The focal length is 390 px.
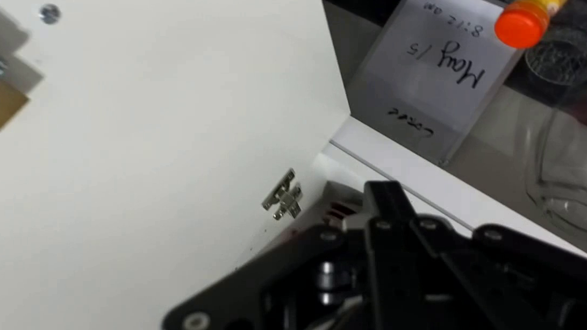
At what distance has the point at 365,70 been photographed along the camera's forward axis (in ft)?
2.960

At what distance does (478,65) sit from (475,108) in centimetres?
9.1

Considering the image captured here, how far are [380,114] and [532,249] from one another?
77.4 centimetres

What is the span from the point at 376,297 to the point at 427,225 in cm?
4.6

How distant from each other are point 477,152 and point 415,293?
2.595ft

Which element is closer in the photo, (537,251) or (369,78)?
(537,251)

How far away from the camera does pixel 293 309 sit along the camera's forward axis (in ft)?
0.355

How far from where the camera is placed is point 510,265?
0.109m

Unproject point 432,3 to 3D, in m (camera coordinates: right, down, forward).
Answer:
(0.306, -0.355, 0.855)

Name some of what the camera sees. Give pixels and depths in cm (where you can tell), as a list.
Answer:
- cupboard (425,178): 49.4 cm
- clear glass vessel (580,200)
- handwritten sign (441,65): 82.1 cm
- orange-capped bottle (538,5): 57.0 cm
- door (151,130)
- metal hinge (284,200)

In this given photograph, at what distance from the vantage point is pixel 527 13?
1.857 feet

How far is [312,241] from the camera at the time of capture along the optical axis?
0.382ft

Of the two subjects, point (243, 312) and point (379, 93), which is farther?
point (379, 93)

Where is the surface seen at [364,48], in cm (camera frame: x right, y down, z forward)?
(16.8, -27.7, 93.0)

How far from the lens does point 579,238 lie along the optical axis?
645mm

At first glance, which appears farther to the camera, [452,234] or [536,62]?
[536,62]

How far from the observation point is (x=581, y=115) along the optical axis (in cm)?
70.3

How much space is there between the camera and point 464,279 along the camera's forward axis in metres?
0.091
